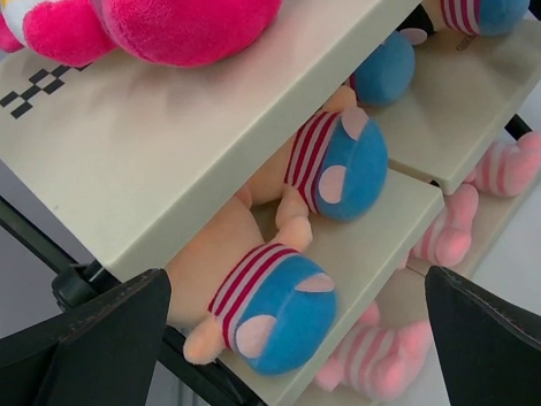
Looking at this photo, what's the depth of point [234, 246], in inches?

13.1

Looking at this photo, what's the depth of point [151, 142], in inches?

8.6

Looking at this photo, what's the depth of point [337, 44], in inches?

8.4

